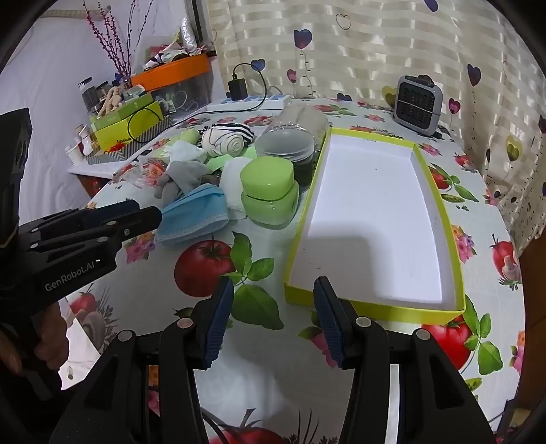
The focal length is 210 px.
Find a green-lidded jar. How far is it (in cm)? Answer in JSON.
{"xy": [270, 195], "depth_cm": 18.6}
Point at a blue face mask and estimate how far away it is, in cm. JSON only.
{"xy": [200, 213], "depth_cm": 21.2}
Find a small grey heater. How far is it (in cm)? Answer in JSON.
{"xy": [418, 107], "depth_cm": 32.9}
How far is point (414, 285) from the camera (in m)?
0.156
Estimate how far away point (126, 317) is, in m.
0.167
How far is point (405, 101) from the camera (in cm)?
34.9
